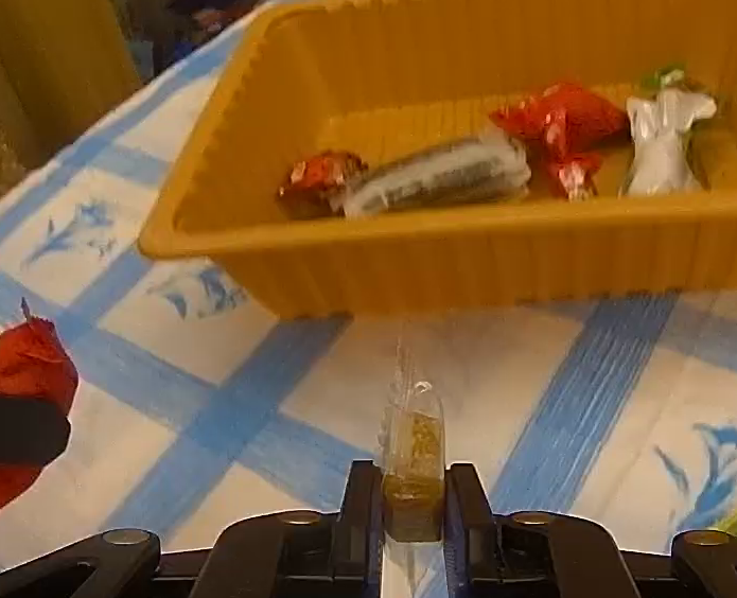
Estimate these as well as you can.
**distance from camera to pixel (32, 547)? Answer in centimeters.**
Approximately 27.8 cm.

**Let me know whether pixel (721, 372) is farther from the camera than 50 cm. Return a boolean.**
False

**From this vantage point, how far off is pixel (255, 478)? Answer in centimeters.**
Approximately 28.1 cm.

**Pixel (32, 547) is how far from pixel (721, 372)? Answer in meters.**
Approximately 0.267 m.

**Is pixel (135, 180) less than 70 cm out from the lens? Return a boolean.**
True

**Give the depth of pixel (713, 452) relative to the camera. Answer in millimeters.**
Approximately 244 mm.

